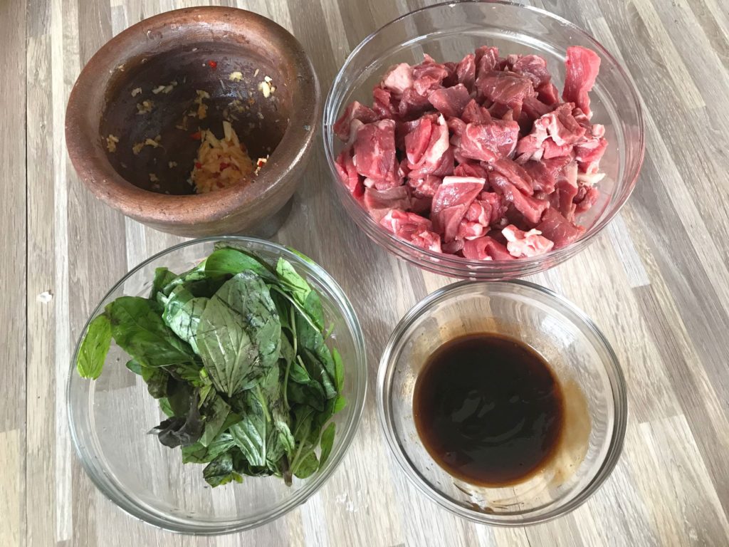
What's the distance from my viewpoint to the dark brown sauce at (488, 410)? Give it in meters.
0.455
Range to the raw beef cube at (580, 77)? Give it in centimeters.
47.5
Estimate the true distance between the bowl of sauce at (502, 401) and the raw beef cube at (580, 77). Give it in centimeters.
20.9
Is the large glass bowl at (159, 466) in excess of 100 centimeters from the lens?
no
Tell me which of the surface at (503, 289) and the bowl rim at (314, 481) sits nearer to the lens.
bowl rim at (314, 481)
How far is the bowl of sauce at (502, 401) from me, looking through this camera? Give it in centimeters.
45.7
